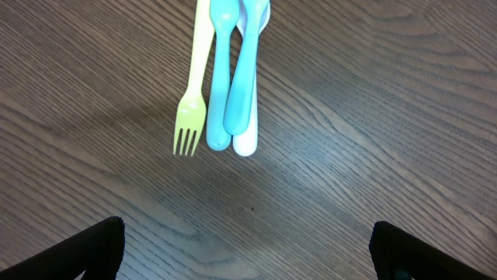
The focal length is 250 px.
Does shifting the gripper rightward move it away from the yellow fork at [192, 111]? (yes/no) Answer: Yes.
does the spoon at [245, 140] sit more than 48 millimetres away from the gripper's straight-ahead line? (yes/no) Answer: No.
